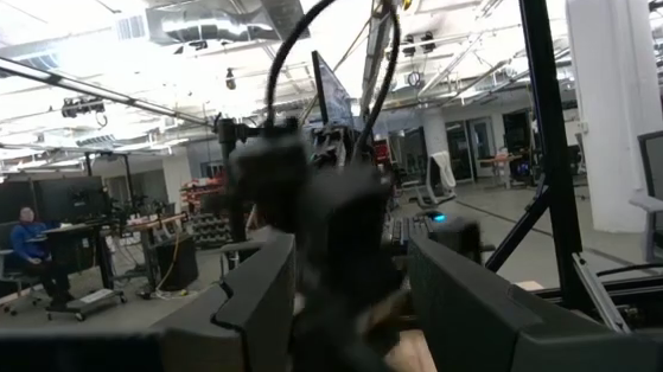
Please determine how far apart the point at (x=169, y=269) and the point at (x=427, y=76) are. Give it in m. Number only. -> 4.17
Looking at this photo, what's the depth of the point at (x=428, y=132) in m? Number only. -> 5.49
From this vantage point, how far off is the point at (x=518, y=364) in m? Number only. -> 0.06
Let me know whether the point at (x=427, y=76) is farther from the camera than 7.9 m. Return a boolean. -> false
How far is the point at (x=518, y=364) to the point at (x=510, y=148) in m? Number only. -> 6.03
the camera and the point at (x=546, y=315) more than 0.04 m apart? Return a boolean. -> true
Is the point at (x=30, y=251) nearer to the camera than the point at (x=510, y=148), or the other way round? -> point at (x=30, y=251)
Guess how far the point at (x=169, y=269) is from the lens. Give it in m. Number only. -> 4.08
